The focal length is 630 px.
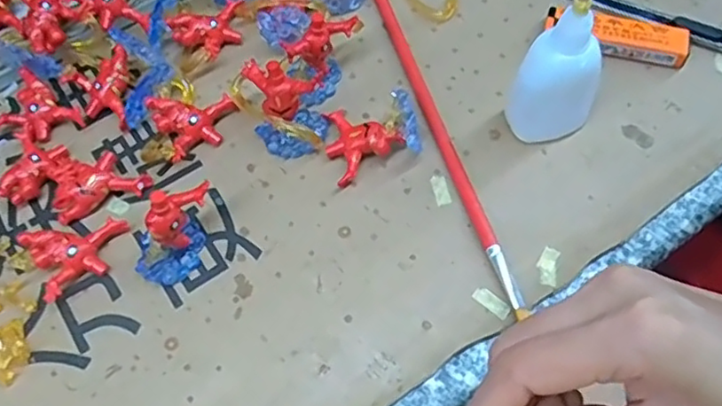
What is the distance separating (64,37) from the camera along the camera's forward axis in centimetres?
35.8

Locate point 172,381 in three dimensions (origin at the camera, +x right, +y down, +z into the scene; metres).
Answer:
(-0.086, 0.082, 0.287)

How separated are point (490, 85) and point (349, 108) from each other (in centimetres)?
8.3

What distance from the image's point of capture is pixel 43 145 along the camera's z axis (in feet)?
1.14

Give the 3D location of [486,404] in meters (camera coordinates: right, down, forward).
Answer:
(0.041, 0.067, 0.207)

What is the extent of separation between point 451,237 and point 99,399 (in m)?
0.18

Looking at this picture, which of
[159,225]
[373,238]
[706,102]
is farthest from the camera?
[706,102]

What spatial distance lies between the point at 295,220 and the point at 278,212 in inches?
0.41

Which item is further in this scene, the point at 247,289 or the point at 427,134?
the point at 427,134

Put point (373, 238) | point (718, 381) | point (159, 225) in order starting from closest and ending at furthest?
point (718, 381), point (159, 225), point (373, 238)

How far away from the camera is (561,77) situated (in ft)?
0.98

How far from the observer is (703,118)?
346 millimetres

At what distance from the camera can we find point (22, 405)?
0.932ft

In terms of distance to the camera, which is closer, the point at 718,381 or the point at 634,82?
the point at 718,381

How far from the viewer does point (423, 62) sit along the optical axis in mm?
370

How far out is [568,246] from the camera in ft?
1.04

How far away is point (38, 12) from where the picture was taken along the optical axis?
0.35 m

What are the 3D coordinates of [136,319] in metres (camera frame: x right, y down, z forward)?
(-0.108, 0.056, 0.301)

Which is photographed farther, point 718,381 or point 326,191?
point 326,191

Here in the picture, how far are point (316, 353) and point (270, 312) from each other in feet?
0.10

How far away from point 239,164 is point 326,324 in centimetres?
10.3

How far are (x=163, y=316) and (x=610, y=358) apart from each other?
0.668 ft

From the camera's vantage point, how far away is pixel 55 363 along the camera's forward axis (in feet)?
0.96
